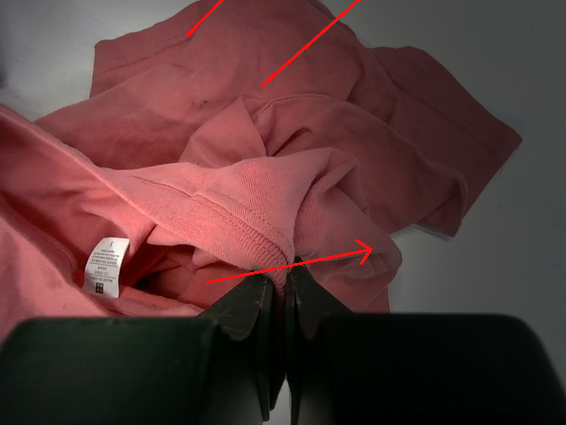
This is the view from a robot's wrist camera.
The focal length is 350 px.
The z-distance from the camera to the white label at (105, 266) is 18.4 centimetres.
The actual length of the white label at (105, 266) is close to 3.1 centimetres.
